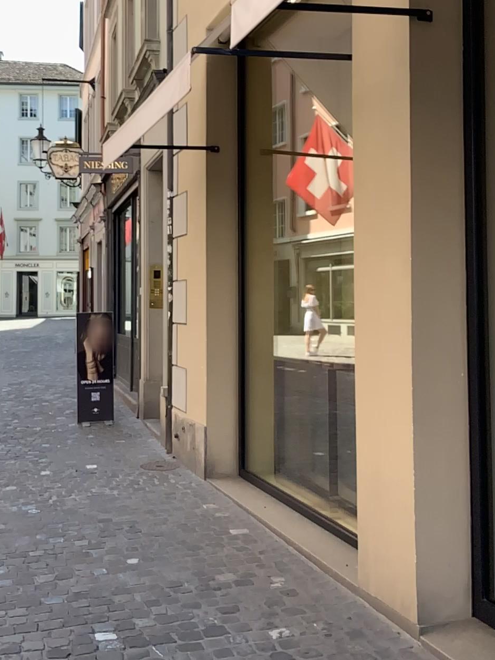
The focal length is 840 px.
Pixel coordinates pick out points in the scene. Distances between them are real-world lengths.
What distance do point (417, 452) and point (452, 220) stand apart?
0.99 meters

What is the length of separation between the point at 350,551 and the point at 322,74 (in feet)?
7.87

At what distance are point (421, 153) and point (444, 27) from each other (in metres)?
0.58

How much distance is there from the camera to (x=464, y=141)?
360 centimetres

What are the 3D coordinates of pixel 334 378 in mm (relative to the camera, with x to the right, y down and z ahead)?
(462, 253, 4539)

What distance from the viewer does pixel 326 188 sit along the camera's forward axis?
4161 millimetres

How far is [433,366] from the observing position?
140 inches

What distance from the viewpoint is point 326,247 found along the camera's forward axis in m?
4.23

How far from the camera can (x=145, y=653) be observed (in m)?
3.47

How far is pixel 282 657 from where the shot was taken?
3.43 meters

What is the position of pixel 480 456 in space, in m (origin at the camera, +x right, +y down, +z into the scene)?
(0.99, 0.53, 3.66)

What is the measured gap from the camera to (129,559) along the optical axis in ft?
15.0

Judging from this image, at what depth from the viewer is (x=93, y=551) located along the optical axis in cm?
470

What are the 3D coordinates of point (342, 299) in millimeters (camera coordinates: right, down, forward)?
(466, -153, 4166)

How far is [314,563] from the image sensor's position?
442 cm
